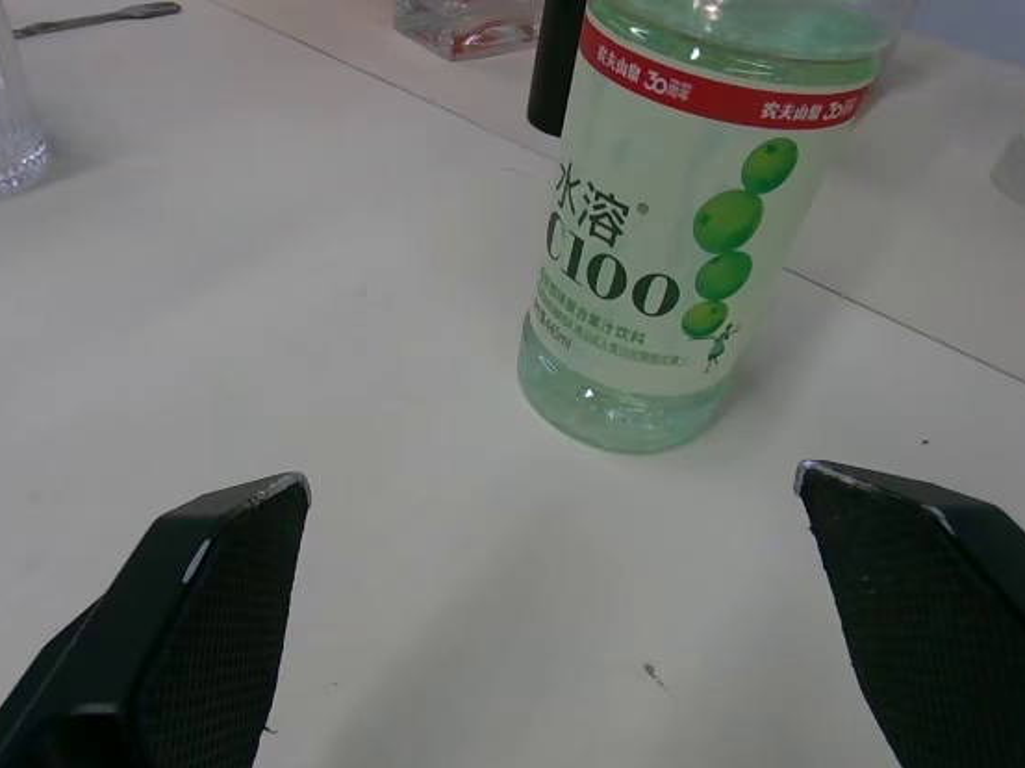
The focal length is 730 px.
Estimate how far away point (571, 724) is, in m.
0.151
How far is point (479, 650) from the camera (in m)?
0.160
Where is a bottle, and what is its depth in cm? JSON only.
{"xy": [714, 110], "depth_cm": 14.5}
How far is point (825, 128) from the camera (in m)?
0.150
